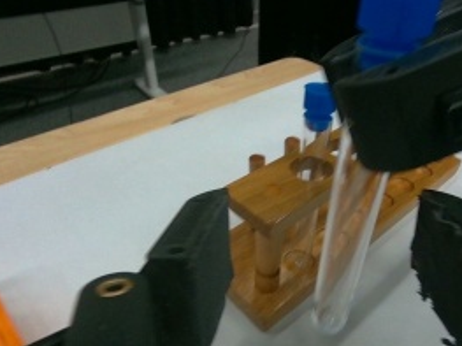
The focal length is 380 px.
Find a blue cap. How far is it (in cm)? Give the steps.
Location: (317, 93)
Edges: (319, 83), (319, 130)
Apparent span = 130 - 83 = 47 px
Physical span ≈ 2.2 cm
Depth = focal length · physical span / apparent span = 380 · 2.2 / 47 = 17.8 cm
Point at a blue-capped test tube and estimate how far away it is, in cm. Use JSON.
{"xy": [396, 16], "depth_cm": 7.5}
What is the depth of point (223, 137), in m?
0.374
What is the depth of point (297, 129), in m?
0.394
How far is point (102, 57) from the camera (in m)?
1.983
